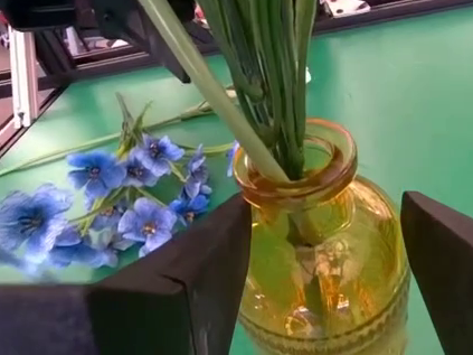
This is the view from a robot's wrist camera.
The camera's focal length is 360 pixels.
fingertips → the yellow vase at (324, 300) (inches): 1
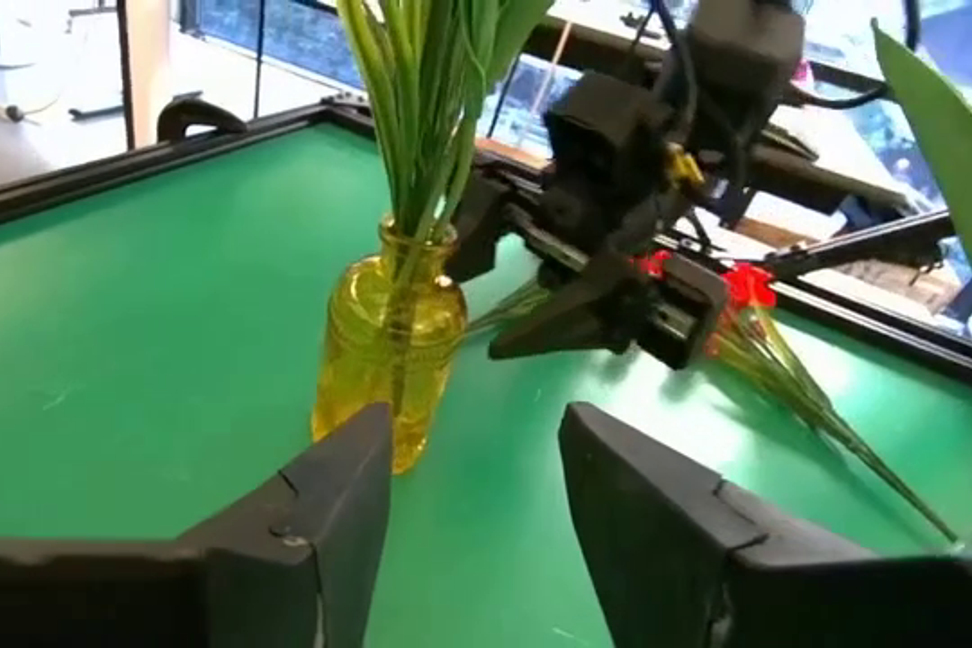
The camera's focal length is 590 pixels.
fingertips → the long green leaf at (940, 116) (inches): 6
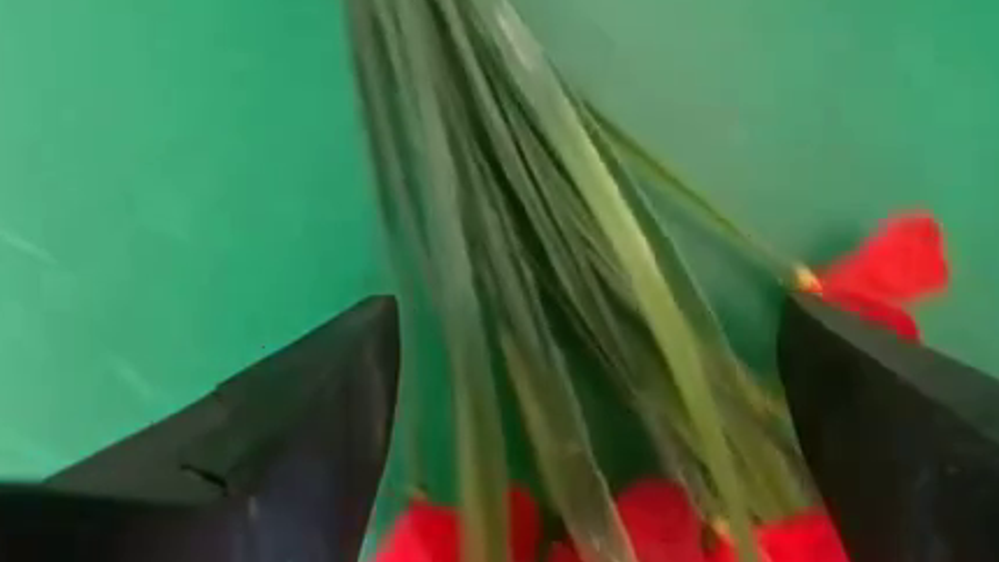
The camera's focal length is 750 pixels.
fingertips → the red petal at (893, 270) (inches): 2
